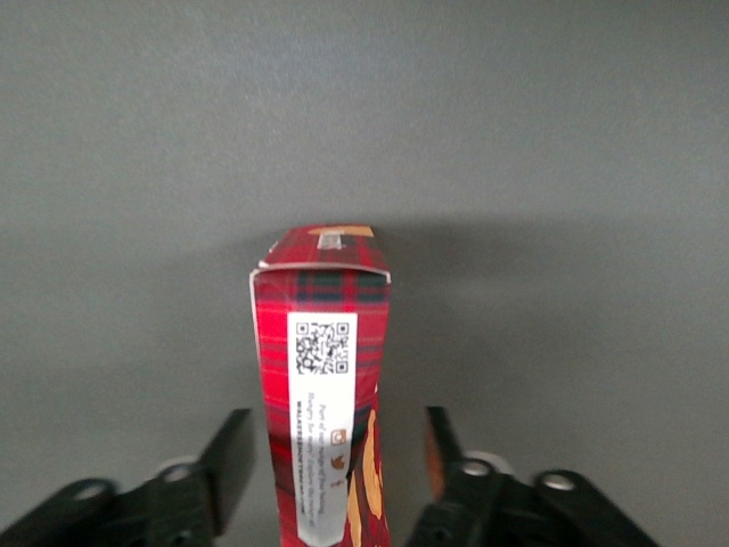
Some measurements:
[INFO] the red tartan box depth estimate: 121mm.
